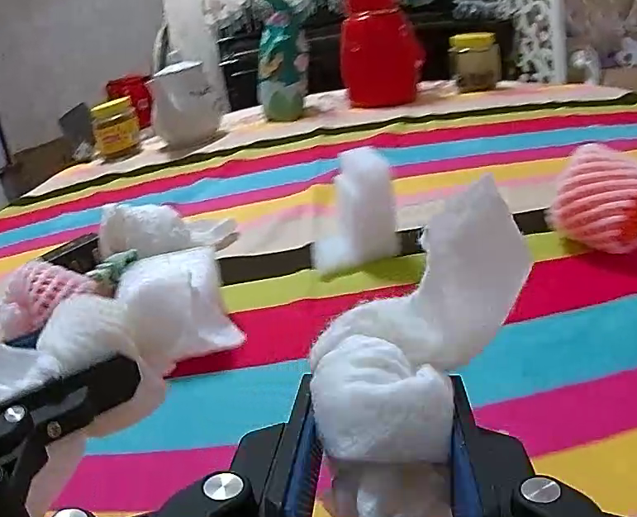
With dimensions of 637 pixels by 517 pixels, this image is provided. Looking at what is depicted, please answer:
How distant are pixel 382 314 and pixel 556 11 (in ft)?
8.171

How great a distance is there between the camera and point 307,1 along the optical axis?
2351 millimetres

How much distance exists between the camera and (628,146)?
54.2 centimetres

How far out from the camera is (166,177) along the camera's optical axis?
0.732 m

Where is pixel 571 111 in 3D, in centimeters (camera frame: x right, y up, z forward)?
(38.8, 23.4, 70.0)

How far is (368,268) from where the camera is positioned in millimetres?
396

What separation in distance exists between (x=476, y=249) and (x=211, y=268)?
251 mm

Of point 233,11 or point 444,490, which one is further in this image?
point 233,11

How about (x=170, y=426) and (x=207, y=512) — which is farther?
(x=170, y=426)

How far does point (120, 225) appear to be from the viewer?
16.70 inches

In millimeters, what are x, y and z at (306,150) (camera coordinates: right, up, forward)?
(-18, 151, 706)

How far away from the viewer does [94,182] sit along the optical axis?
0.803 meters

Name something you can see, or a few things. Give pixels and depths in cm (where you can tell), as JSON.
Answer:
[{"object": "red jug", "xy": [377, 40], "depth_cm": 82.9}, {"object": "red foam net", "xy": [605, 207]}]

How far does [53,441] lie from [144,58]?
3928 millimetres

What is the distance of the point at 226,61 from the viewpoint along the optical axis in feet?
7.881

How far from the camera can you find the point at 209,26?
2340 millimetres

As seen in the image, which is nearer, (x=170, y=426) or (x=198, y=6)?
(x=170, y=426)

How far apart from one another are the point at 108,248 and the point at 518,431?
360mm
